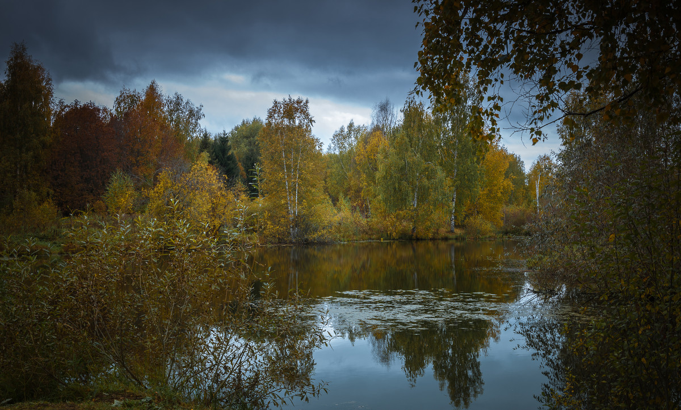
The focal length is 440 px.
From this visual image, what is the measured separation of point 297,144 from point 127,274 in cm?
2815

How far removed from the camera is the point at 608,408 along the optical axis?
4.41 meters

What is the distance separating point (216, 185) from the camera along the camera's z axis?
2873 cm

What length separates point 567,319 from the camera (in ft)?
32.0

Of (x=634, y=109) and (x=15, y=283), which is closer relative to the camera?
(x=634, y=109)

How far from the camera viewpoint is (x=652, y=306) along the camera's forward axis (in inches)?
154

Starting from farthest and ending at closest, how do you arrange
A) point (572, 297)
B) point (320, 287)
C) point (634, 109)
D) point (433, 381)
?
point (320, 287), point (572, 297), point (433, 381), point (634, 109)

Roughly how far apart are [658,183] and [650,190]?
57 centimetres

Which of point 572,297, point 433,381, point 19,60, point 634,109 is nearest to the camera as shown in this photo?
point 634,109

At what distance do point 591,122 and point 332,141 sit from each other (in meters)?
54.0

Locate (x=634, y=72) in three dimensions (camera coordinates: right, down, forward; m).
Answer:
(2.51, -1.13, 3.76)

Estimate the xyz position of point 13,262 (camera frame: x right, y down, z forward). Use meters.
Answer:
(-4.48, 0.79, 6.03)

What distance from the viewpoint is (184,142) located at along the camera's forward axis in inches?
1800

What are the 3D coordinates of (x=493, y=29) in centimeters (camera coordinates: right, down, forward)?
(166, -190, 478)

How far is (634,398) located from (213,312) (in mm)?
5020

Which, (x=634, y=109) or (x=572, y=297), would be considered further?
(x=572, y=297)

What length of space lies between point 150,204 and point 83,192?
1094cm

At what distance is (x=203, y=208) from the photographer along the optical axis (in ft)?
89.0

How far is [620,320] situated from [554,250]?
677cm

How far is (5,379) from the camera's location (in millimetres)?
5180

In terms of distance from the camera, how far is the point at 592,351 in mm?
4543

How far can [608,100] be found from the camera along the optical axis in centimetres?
1147

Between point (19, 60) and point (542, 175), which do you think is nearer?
point (542, 175)
